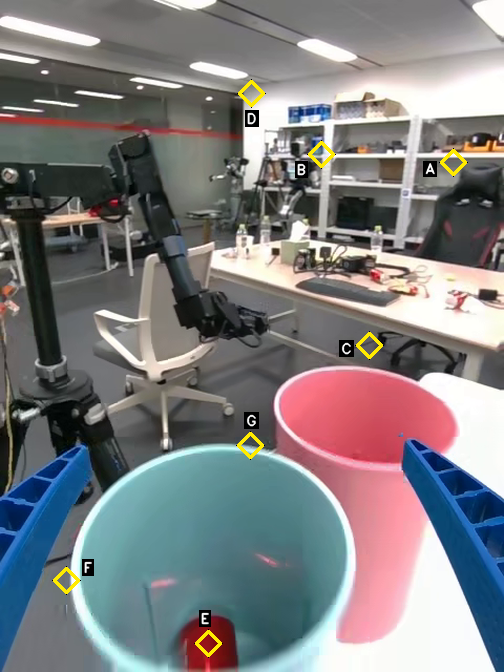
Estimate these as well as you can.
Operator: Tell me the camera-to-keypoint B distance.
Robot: 720 centimetres.
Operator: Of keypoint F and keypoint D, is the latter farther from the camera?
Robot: Yes.
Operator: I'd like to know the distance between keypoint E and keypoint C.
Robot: 305 centimetres.
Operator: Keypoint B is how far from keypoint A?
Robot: 214 centimetres.
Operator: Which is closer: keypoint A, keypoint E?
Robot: Keypoint E.
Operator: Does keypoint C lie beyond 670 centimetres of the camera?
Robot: No.
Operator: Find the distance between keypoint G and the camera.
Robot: 209 centimetres.
